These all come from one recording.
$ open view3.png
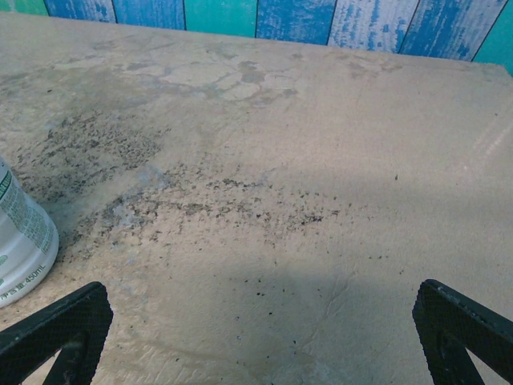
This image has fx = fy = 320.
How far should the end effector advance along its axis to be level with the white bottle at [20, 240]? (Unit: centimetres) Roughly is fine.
5
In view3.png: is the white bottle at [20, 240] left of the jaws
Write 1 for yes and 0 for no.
1
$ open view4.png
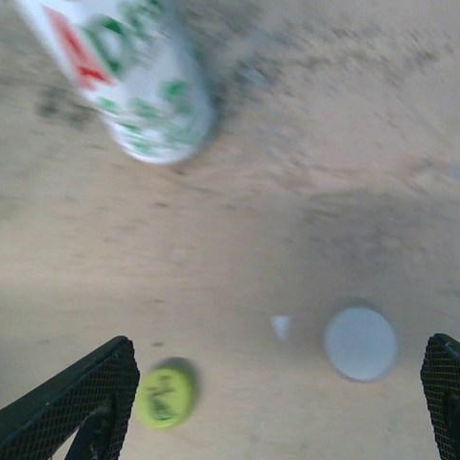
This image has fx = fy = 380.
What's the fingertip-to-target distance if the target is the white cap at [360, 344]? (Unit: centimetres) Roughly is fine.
12
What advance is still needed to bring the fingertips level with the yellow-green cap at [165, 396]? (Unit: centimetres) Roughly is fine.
6
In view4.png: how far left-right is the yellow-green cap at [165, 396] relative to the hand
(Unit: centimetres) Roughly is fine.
left 6
